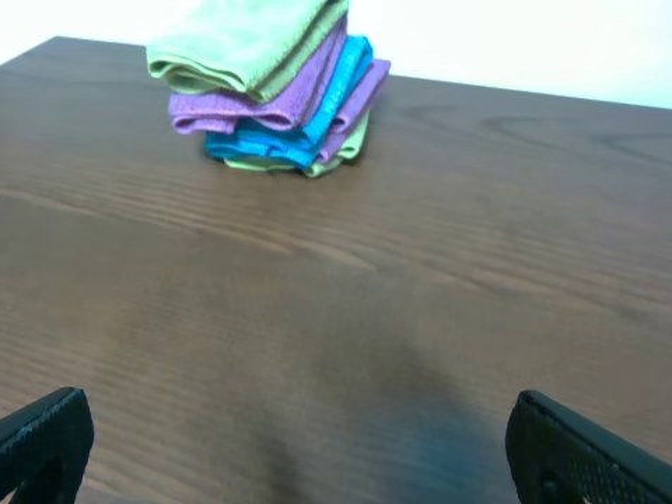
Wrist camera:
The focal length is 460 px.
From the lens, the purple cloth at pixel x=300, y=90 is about 335 millimetres away.
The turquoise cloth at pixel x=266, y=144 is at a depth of 370 millimetres.
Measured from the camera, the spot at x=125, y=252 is 319 millimetres away.
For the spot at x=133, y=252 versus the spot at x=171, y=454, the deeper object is the spot at x=133, y=252.
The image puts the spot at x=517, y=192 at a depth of 410 millimetres.
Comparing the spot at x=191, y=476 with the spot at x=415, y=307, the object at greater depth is the spot at x=415, y=307.
